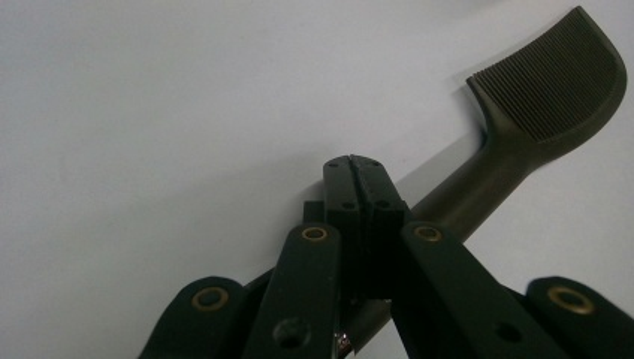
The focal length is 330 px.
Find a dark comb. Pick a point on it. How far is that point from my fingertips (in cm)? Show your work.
Where the fingertips would meet: pixel (346, 185), depth ≈ 11.2 cm
Dark comb: pixel (549, 93), depth ≈ 15.2 cm
Ahead = object depth - fingertip depth = 15.2 - 11.2 = 4.0 cm
Right of the fingertips ≈ 10.0 cm
Down from the fingertips ≈ -4.3 cm
Total distance = √(ahead² + right² + down²) = √(4.0² + 10.0² + (-4.3)²) = 11.6 cm
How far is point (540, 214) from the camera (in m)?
0.139
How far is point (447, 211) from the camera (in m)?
0.100
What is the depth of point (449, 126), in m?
0.134
